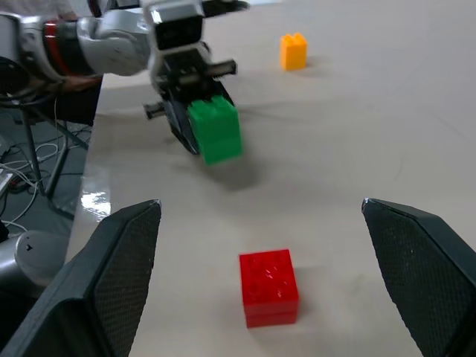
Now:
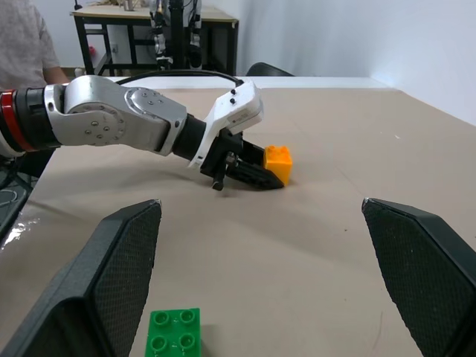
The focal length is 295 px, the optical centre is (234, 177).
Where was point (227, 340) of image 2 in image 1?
[271, 185]
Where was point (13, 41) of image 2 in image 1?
out of view
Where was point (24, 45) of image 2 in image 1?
out of view
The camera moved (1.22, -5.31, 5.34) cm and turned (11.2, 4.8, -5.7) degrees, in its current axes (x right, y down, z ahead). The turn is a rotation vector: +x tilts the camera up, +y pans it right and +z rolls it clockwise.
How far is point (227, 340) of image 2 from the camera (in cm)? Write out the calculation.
In image 1: (271, 185)
Lens distortion: small
Corrected for the turn = (271, 185) rotated by (-11.2, -4.8, 5.7) degrees = (243, 246)
Disparity in y = 246 - 340 = -94 px
Pixels from centre = 246 - 177 = 69 px
Depth = (focal length * move down - pixels from centre * move ahead) / disparity = (295 * (-5.31) - 69 * 5.34) / (-94) = (-1566.45 - 368.46) / (-94) = -1934.91 / (-94) = 20.6 cm
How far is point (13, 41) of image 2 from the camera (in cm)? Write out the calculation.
In image 1: out of view, so can't triangulate
Depth by eye ~ 95.2 cm
